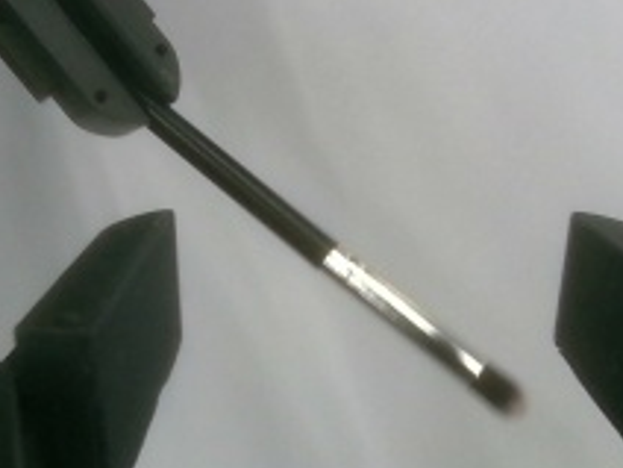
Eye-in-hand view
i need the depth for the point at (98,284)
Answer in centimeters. 8.2 centimeters.
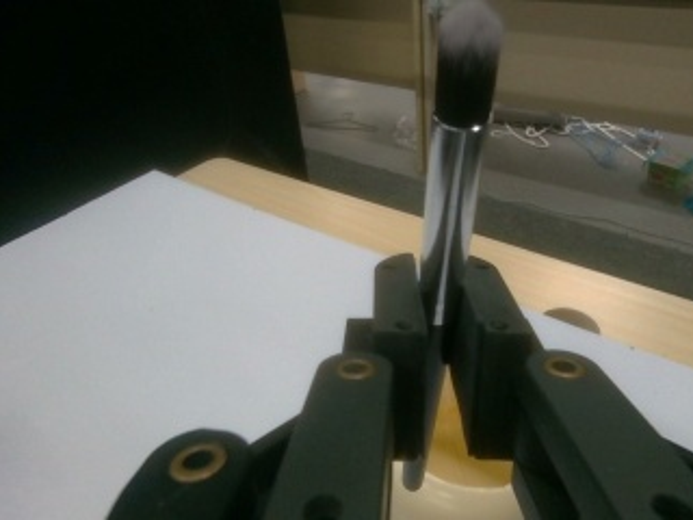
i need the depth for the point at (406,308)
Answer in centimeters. 8.2 centimeters.
